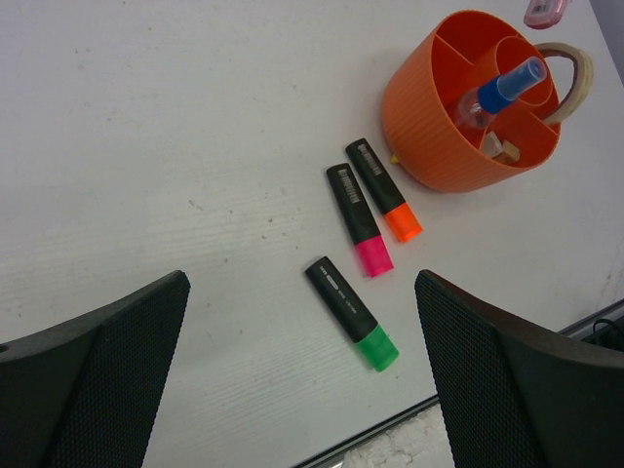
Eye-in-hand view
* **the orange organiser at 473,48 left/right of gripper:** Right
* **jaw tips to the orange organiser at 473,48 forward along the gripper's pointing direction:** 12 inches
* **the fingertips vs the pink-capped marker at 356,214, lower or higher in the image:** Lower
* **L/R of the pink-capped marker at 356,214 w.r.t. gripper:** Right
